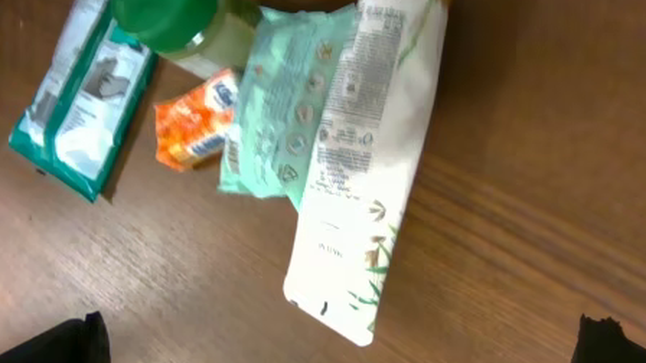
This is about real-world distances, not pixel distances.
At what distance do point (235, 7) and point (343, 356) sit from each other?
0.224m

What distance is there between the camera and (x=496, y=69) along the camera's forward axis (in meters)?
0.263

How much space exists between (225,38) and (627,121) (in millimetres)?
232

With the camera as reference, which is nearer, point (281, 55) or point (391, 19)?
point (391, 19)

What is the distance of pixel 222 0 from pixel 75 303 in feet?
0.890

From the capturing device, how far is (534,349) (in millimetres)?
229

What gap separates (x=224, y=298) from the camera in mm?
317

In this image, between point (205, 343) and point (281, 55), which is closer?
point (281, 55)

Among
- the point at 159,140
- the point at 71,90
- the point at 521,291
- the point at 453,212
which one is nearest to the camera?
the point at 521,291

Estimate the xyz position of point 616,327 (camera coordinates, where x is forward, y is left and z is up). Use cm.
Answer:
(21.5, -13.7, -6.8)

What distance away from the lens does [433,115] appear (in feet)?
0.901

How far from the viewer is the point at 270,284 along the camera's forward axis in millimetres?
303

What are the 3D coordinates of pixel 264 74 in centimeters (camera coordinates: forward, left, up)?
(28.6, 3.6, 6.6)

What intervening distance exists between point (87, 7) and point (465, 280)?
1.299ft

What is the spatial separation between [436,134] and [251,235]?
138 millimetres

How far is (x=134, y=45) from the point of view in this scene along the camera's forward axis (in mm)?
382

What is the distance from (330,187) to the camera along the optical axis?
0.837 feet

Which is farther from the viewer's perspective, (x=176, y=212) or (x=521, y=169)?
(x=176, y=212)

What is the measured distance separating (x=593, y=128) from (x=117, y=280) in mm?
341

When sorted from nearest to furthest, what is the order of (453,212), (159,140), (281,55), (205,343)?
(453,212), (281,55), (205,343), (159,140)

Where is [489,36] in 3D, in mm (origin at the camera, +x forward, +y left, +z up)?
(268, -96, 84)

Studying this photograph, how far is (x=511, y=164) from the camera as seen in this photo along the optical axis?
25.0 cm

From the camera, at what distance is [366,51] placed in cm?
25.1
